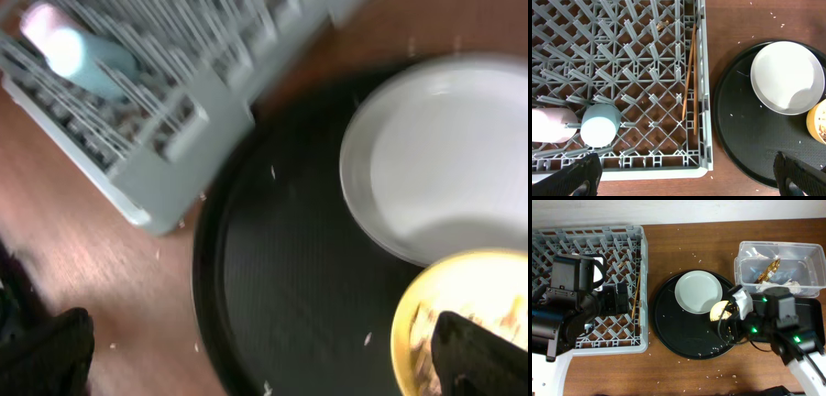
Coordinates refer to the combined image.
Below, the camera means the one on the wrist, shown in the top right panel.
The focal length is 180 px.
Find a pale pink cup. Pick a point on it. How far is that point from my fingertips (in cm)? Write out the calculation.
Where the fingertips would meet: at (688, 161), depth ≈ 9.5 cm
Pale pink cup: at (542, 125), depth ≈ 31.1 cm
Ahead = object depth - fingertip depth = 31.1 - 9.5 = 21.6 cm
Right of the fingertips ≈ -25.9 cm
Down from the fingertips ≈ 1.4 cm
Straight-line distance = sqrt(ahead^2 + right^2 + down^2) = sqrt(21.6^2 + (-25.9)^2 + 1.4^2) = 33.8 cm
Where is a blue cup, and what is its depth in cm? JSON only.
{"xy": [600, 125], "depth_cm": 31.2}
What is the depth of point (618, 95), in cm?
41.9
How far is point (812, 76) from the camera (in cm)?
46.0
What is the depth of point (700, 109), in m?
0.414
